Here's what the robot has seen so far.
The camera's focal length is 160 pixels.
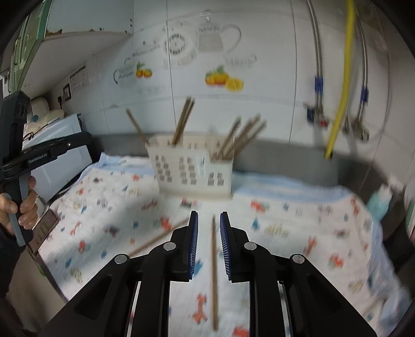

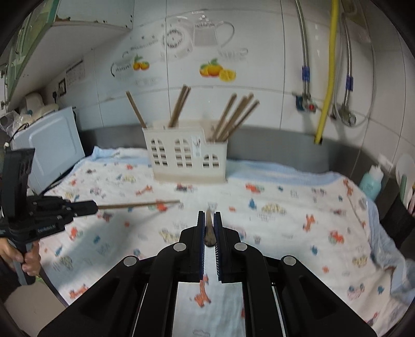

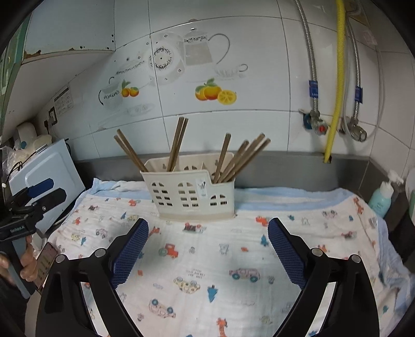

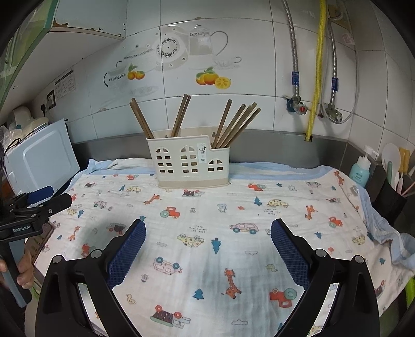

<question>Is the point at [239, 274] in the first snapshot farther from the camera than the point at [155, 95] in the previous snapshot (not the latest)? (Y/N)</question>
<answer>N</answer>
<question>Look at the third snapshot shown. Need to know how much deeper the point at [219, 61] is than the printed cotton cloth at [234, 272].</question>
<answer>49 mm</answer>
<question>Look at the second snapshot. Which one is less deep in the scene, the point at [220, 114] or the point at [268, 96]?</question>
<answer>the point at [268, 96]</answer>
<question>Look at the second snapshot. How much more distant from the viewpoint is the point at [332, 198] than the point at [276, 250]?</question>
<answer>87 mm</answer>
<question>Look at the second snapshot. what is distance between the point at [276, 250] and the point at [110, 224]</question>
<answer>323 mm</answer>
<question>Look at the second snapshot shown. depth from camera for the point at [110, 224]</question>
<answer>281 mm</answer>
